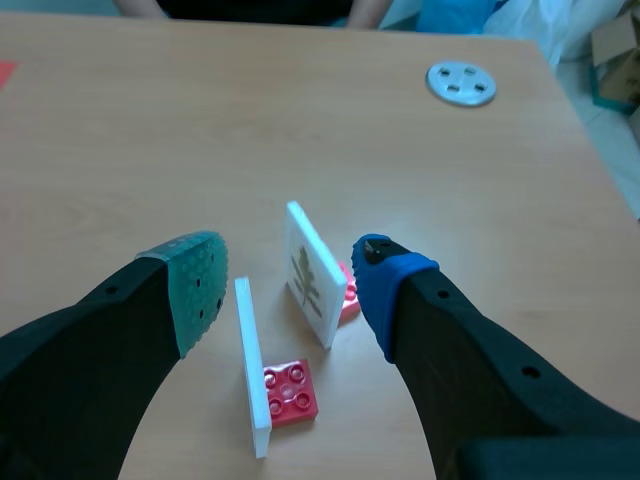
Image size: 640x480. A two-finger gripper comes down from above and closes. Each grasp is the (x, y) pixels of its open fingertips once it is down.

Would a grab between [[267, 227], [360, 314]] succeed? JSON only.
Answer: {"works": true}

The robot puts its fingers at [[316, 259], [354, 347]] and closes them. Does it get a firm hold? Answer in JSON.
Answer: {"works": false, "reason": "finger_hits_object"}

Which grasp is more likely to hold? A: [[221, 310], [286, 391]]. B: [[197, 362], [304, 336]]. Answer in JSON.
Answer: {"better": "B", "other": "slips"}

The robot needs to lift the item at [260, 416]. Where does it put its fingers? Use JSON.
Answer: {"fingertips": [[223, 374], [287, 360]]}

